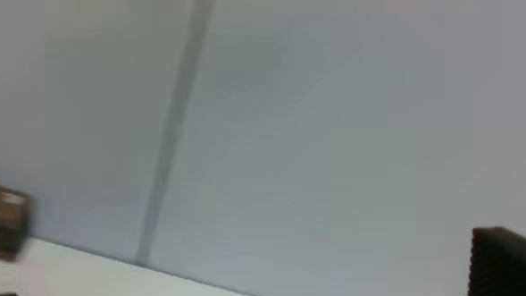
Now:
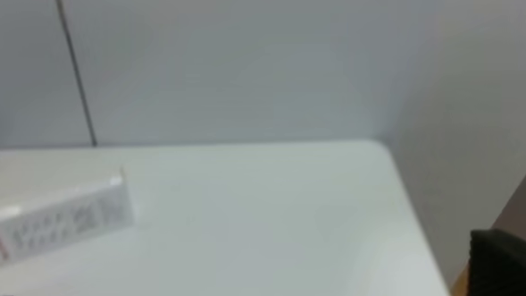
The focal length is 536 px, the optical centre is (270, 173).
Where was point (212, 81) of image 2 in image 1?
[280, 242]
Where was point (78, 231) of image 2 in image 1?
out of view
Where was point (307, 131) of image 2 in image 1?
out of view
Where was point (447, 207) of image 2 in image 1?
out of view
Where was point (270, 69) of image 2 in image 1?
[351, 251]
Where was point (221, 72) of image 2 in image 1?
[293, 237]
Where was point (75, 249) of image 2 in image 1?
out of view
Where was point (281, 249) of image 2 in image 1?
out of view
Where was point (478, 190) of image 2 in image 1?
out of view
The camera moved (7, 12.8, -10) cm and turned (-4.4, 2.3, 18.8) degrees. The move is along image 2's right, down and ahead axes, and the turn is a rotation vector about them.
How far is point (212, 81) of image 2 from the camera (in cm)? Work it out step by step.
Match in image 1: (280, 242)
Lens distortion: small
Without the rotation = (280, 242) rotated by (4.4, -2.3, -18.8) degrees = (274, 198)
Disparity in y = 198 - 81 = 117 px
Pixels from centre = 198 - 173 = 25 px
Depth = (focal length * move down - pixels from centre * move ahead) / disparity = (536 * 12.8 - 25 * (-10)) / 117 = (6860.8 - (-250)) / 117 = 7110.8 / 117 = 60.8 cm
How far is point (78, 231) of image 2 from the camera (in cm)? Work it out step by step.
Match in image 1: out of view, so can't triangulate
Depth ≈ 54.4 cm
